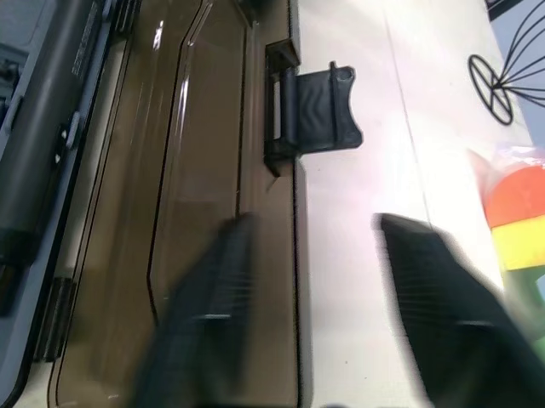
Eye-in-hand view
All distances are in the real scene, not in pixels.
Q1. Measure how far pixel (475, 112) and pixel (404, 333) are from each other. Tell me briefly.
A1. About 48.2 centimetres apart.

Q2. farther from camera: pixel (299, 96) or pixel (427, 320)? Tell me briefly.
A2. It's pixel (299, 96).

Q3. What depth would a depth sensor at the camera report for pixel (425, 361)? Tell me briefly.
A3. That's 7.1 centimetres.

